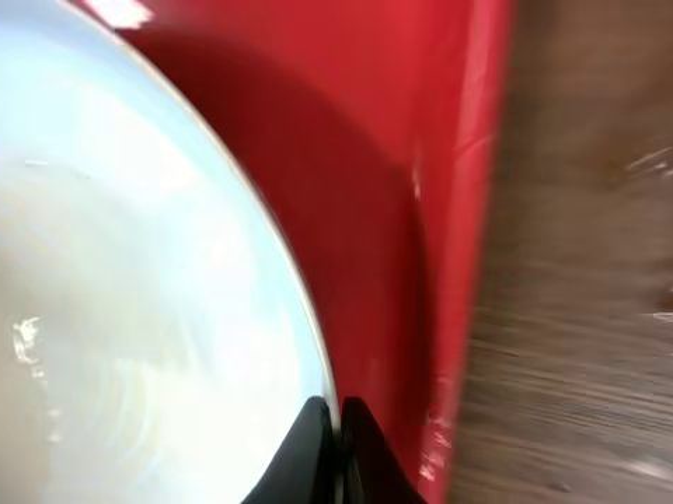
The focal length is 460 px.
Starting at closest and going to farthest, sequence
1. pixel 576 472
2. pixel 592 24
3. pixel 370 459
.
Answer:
pixel 370 459 → pixel 592 24 → pixel 576 472

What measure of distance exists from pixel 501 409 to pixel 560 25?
0.296ft

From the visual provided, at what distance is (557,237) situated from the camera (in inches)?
4.07

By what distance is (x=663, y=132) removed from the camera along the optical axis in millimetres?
95

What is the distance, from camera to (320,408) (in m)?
0.085

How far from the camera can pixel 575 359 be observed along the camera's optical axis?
10.9 cm

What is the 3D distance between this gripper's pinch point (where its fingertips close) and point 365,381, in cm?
2.7

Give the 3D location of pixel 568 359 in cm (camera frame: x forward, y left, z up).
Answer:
(10.9, -5.6, -2.6)

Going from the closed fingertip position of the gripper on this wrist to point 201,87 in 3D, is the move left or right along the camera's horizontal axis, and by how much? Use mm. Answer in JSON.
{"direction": "left", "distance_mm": 34}

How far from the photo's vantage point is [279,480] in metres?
0.061

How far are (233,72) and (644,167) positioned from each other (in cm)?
9.6

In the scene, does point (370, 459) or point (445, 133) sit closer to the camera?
point (370, 459)

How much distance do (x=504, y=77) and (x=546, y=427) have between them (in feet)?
0.281

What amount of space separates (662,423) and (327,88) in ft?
0.372

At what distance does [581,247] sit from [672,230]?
0.019 metres

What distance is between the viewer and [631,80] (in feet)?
0.308

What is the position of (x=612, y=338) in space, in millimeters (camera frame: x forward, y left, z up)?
(106, -65, -20)

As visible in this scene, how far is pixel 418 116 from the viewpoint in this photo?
0.339ft

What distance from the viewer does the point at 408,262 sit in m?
0.112

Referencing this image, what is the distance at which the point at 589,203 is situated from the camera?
0.100 m

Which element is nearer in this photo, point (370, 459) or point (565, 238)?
point (370, 459)

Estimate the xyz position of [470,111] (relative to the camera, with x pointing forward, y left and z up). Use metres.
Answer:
(0.100, -0.030, 0.031)

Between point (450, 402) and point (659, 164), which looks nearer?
point (659, 164)

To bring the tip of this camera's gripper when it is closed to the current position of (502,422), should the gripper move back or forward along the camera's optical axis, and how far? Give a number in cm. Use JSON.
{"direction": "forward", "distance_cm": 2.2}

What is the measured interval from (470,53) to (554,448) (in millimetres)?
98

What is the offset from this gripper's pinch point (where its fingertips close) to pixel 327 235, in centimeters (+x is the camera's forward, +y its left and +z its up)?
(2.0, 0.2, 3.9)

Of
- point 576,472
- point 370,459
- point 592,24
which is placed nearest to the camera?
point 370,459
